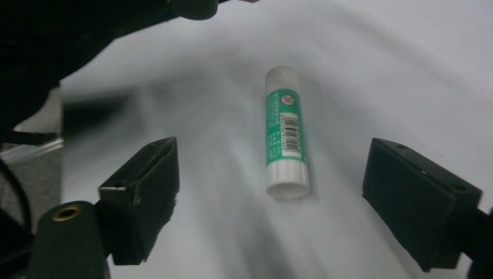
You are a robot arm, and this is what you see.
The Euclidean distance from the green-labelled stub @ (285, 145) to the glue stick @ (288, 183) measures 2 centimetres.
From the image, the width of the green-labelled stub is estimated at 2 centimetres.
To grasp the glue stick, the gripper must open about 2 centimetres.
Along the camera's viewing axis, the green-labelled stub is 15 centimetres out.
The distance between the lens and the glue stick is 14 centimetres.
